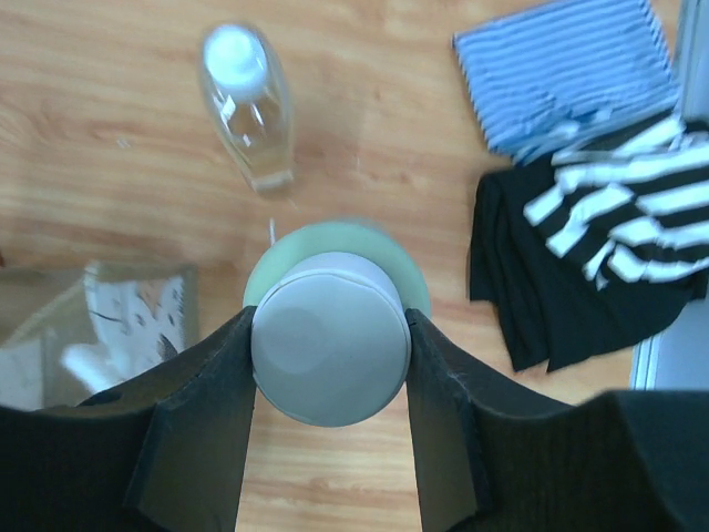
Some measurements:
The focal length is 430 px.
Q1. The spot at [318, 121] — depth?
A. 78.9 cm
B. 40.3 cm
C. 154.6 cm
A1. B

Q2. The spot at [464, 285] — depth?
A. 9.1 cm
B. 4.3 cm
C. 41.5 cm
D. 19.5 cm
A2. C

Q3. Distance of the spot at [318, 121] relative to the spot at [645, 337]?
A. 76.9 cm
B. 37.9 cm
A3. B

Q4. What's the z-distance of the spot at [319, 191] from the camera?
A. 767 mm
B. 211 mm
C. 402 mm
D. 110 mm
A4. C

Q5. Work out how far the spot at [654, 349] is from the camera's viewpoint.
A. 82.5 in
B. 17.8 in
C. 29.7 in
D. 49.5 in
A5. B

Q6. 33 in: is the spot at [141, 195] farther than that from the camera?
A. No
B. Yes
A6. A

